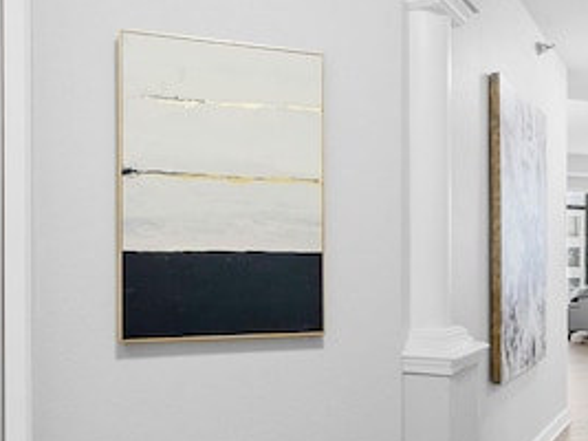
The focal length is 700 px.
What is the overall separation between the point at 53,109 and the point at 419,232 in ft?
3.75

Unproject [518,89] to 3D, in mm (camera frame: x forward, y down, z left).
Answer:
(3724, -720, -1233)

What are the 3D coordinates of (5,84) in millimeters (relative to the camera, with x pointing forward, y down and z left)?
(1995, -342, 715)

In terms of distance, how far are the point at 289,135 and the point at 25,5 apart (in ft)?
2.52

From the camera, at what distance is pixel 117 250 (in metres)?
2.15

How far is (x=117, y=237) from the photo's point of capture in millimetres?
2151

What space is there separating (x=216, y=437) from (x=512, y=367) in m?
1.75

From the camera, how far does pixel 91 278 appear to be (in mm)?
2145

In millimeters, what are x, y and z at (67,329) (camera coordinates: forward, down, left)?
(2127, 312, 618)

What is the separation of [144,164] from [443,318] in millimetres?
1062

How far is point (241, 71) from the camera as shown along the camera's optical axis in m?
2.23

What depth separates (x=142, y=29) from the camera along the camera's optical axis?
2.20m

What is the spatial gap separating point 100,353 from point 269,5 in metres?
1.17

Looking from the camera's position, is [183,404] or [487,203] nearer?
[183,404]

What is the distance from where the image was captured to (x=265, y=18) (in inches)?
89.9

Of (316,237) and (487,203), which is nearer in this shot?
(316,237)

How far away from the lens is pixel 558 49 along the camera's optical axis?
4709mm

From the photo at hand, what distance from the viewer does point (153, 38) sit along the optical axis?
2176 millimetres

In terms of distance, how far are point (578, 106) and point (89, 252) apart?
5810 millimetres

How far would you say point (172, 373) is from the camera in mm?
2186

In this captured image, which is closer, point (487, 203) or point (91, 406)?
point (91, 406)
